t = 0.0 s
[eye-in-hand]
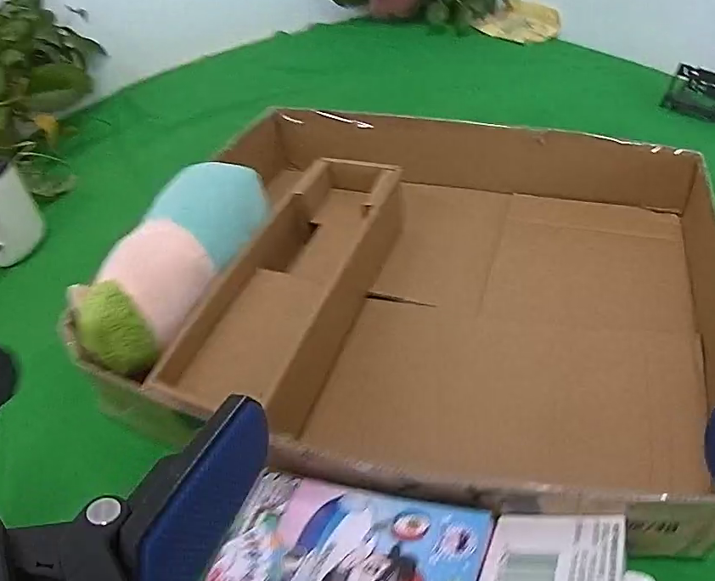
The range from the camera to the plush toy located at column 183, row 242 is 33.0 cm.
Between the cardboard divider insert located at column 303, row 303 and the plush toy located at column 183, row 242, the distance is 8.8 cm.
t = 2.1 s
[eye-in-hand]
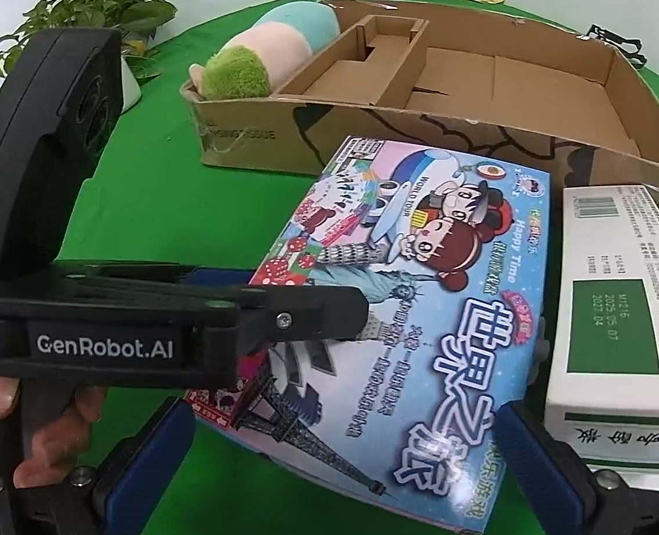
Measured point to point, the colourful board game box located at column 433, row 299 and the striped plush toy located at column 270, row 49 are 23.6 cm apart.
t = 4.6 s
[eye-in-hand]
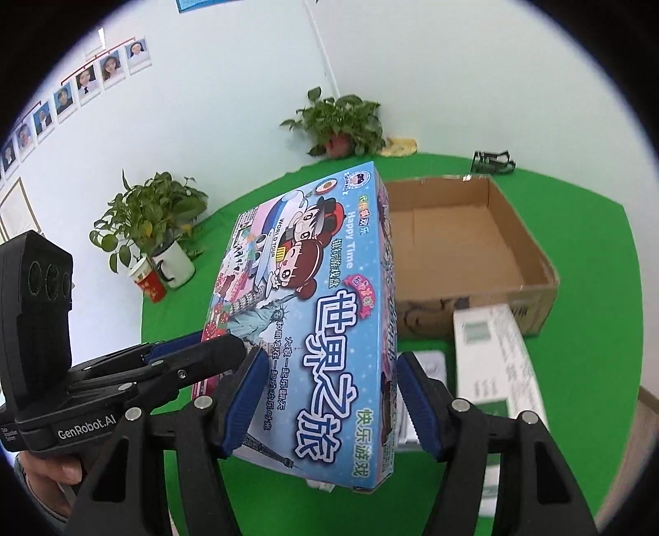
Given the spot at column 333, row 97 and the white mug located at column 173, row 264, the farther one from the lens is the spot at column 333, row 97.
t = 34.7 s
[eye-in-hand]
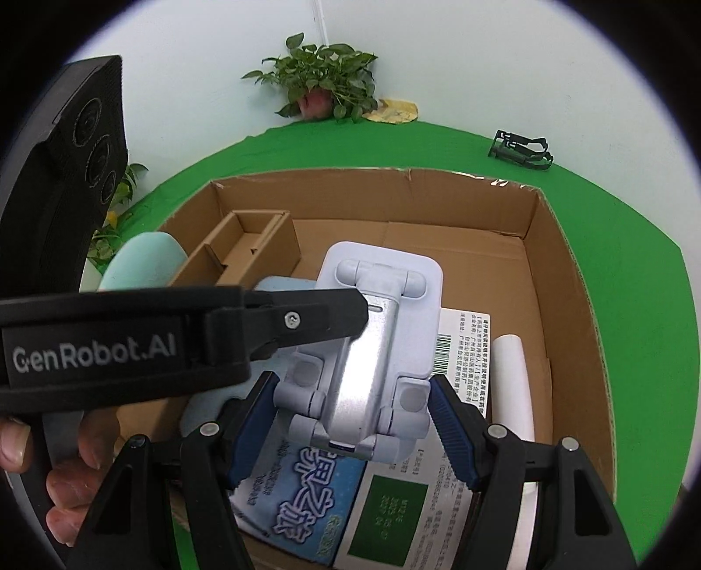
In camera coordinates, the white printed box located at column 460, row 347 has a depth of 15.7 cm.
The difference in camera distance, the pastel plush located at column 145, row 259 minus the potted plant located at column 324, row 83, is -47.3 cm.
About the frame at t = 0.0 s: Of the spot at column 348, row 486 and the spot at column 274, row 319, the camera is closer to the spot at column 348, row 486.
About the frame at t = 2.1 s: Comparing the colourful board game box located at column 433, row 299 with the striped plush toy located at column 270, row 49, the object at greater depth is the striped plush toy.
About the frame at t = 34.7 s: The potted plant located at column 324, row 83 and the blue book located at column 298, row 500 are 99.5 cm apart.
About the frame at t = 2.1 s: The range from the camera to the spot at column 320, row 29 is 28.4 cm.
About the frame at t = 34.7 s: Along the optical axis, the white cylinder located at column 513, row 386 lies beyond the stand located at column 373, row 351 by 2.8 cm.
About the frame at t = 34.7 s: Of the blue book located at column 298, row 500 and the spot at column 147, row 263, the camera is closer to the blue book located at column 298, row 500.
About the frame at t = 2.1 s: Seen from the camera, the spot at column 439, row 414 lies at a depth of 10.8 cm.
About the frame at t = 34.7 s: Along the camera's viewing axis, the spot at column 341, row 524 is 10.7 cm out.
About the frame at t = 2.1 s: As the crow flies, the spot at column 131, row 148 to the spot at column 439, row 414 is 45.7 cm.
